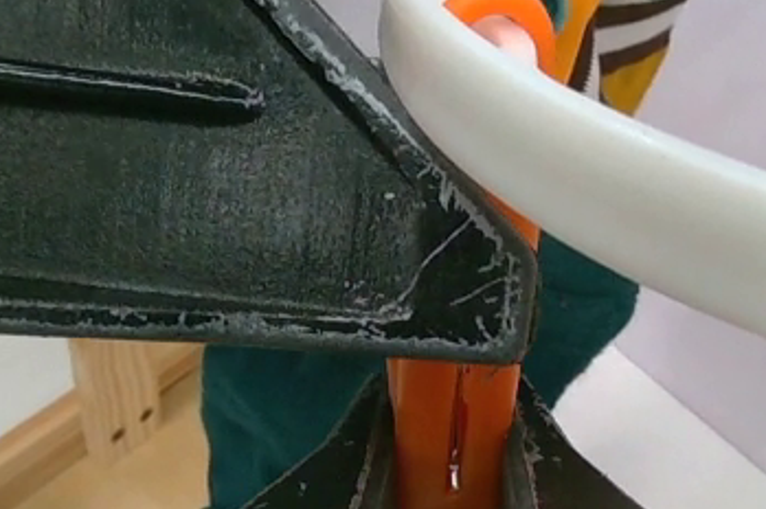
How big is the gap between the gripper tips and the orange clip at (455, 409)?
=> Estimated at 38 mm.
